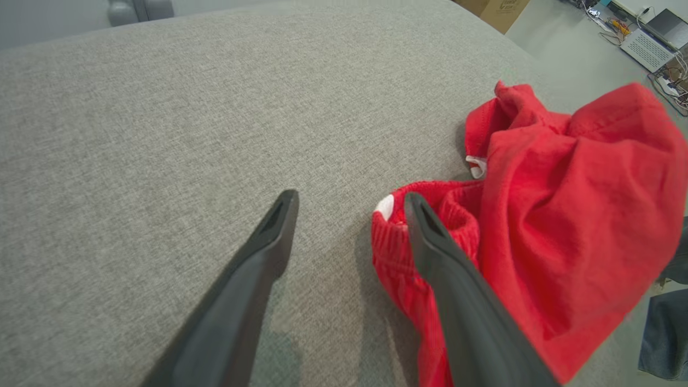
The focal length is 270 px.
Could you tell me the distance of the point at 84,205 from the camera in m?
0.108

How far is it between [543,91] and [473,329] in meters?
0.335

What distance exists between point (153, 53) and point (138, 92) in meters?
0.036

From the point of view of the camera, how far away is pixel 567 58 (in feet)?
4.912

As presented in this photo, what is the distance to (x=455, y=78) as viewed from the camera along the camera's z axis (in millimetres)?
250

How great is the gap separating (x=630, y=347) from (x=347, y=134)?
244 millimetres

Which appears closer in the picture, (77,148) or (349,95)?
(77,148)

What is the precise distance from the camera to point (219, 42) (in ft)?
0.592

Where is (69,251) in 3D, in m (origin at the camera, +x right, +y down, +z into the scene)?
(-0.107, 0.023, 0.099)

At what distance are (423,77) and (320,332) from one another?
216 mm

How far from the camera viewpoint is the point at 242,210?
12.7cm

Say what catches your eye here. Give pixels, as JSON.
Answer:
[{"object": "elastic waistband", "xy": [392, 243]}]

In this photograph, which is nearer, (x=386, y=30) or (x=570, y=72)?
(x=386, y=30)

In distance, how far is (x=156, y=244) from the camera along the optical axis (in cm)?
10.9

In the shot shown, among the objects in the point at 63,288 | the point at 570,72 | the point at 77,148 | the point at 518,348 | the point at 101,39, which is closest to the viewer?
the point at 518,348

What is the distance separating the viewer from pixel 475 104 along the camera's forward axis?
235 millimetres

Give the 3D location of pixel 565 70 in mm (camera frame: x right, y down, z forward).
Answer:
(1233, -682, 1420)

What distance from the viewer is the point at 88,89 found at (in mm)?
135
